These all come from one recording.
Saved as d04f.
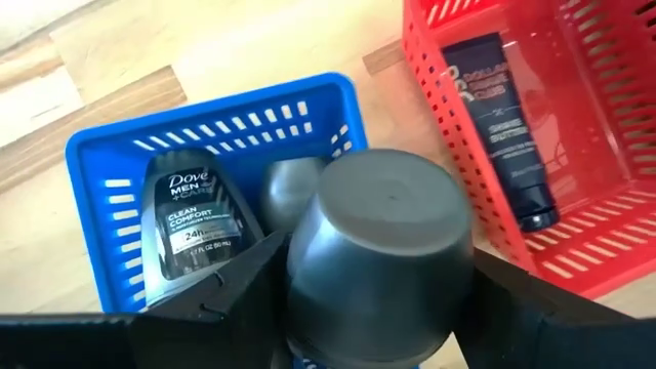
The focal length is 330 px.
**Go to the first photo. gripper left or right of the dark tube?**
left

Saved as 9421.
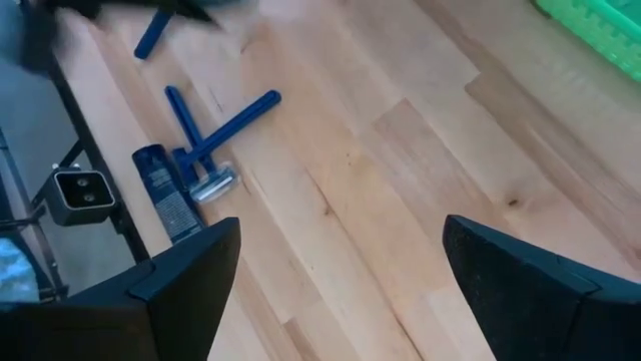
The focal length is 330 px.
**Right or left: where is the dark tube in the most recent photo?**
left

